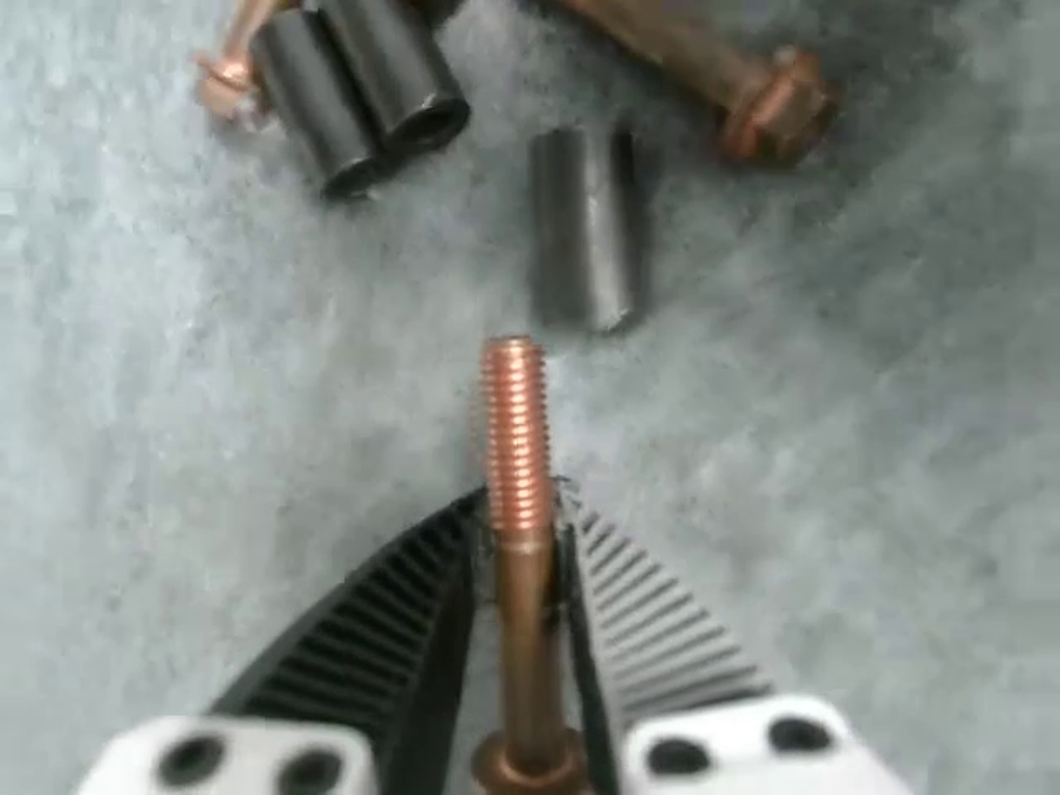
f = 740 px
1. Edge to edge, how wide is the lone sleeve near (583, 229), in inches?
0.8 inches
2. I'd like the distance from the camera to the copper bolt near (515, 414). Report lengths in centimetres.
11.3 centimetres
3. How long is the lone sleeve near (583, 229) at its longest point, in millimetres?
33 millimetres
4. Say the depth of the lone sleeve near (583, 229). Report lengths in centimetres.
12.2 centimetres
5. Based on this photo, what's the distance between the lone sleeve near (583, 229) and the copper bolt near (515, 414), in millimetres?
33 millimetres
